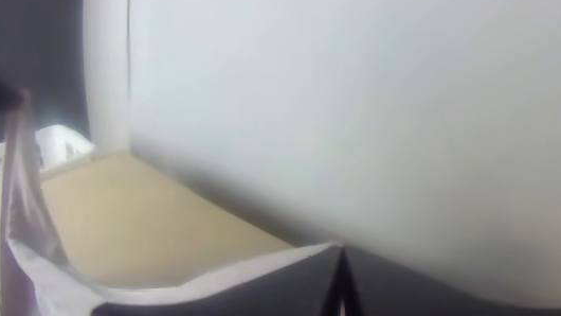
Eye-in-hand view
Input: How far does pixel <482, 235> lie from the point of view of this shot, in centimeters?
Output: about 57.2 centimeters
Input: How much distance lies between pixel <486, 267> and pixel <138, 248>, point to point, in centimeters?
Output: about 62.4 centimeters
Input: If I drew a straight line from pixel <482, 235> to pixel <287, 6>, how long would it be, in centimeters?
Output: about 59.0 centimeters
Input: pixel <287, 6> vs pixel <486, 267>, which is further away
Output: pixel <287, 6>
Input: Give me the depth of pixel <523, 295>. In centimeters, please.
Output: about 54.0 centimeters
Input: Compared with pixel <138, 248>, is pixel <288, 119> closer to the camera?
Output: no
